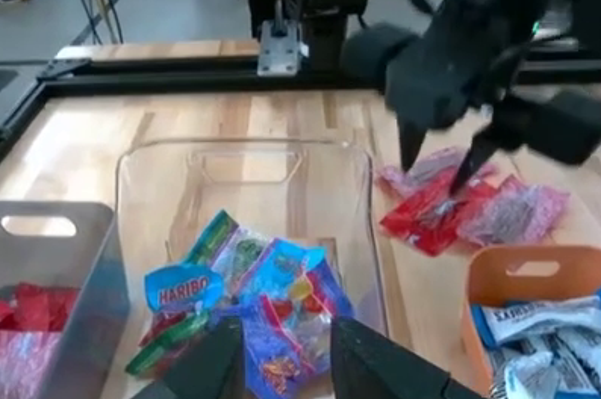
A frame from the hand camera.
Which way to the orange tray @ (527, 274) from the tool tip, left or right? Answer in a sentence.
The answer is right.
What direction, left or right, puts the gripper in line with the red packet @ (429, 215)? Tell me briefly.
Hmm, right.
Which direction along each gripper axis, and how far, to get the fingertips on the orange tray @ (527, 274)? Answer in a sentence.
It's 0.178 meters to the right, 0.070 meters down and 0.204 meters forward in the gripper's frame.
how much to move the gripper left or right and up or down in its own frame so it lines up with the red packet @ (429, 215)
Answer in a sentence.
To line the gripper up with the red packet @ (429, 215) in its own frame, it should move 0.151 meters to the right and 0.061 meters down.
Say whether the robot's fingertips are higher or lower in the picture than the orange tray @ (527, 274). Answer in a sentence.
In the picture, the robot's fingertips appear lower than the orange tray @ (527, 274).
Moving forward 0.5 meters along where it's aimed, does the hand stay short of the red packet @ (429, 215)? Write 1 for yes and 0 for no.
0
